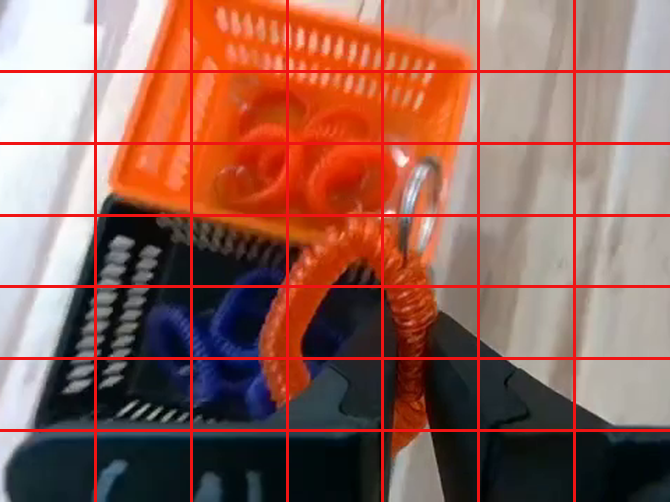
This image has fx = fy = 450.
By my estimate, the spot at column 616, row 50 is 0.288 m from the camera.
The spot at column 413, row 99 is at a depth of 0.257 m.
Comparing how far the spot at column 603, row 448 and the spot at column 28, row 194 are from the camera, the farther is the spot at column 28, row 194.
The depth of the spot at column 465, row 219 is 0.272 m.
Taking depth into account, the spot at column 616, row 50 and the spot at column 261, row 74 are 0.235 m apart.
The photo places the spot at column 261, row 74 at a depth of 0.274 m.
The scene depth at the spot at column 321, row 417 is 0.059 m.
